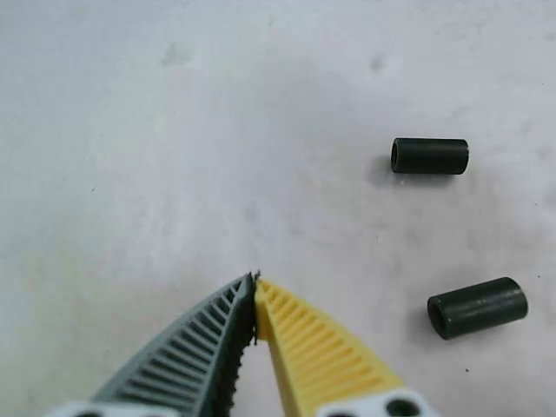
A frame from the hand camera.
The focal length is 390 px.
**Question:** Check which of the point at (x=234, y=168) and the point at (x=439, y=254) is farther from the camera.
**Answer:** the point at (x=234, y=168)

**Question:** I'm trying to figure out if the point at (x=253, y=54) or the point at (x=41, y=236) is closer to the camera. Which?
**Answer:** the point at (x=41, y=236)

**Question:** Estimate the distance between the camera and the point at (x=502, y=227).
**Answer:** around 19.6 centimetres

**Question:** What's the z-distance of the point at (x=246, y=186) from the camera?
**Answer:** around 22.2 centimetres

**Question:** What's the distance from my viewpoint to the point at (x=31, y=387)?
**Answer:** around 18.2 centimetres

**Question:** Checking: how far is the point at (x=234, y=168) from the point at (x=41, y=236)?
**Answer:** around 11.8 centimetres

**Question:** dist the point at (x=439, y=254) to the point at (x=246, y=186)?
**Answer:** around 10.7 centimetres

